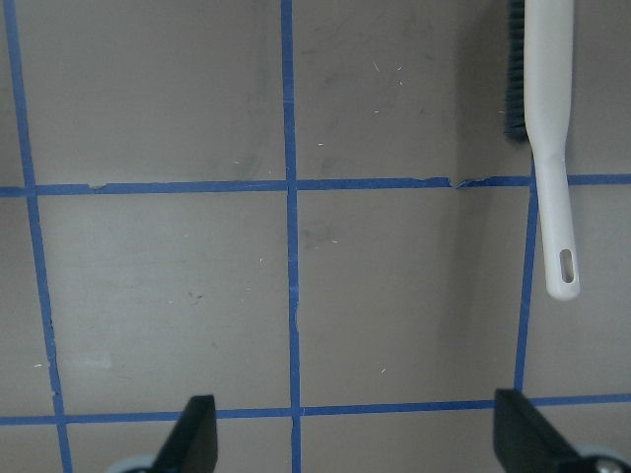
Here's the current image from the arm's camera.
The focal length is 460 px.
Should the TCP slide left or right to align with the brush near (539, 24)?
right
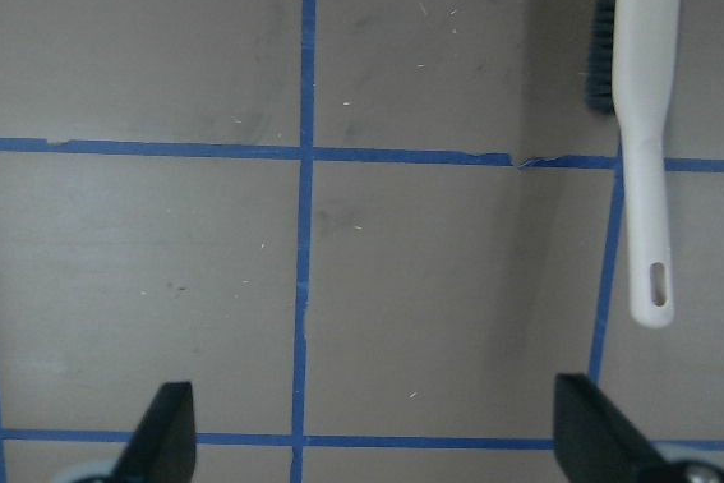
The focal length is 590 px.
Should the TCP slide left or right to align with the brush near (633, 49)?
right
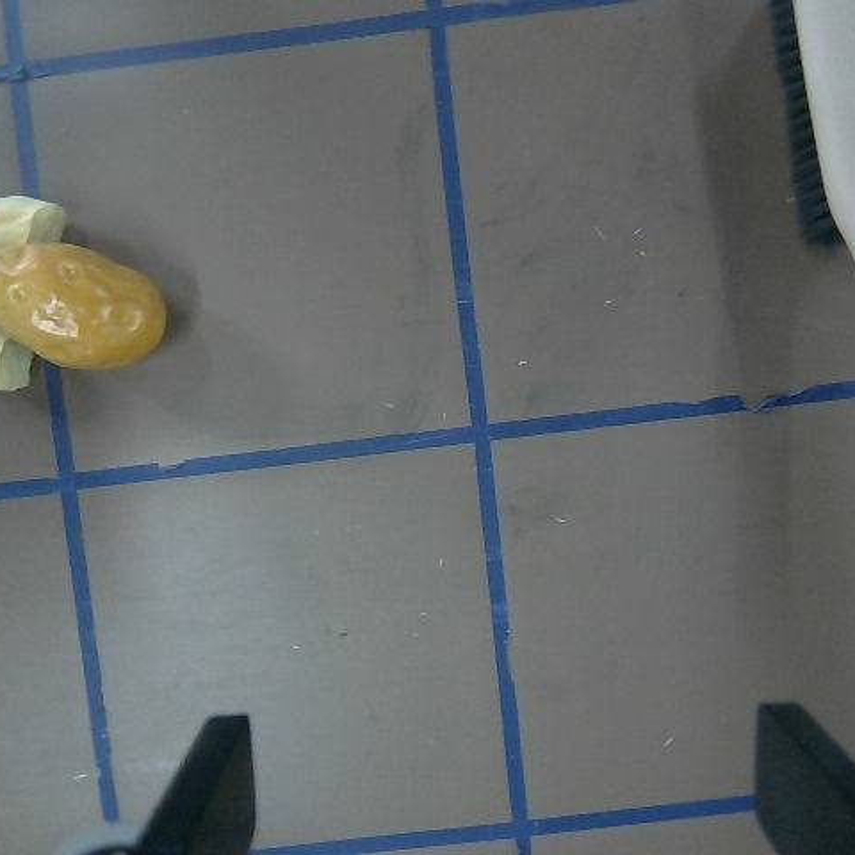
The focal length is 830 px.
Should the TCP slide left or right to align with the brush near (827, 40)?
right
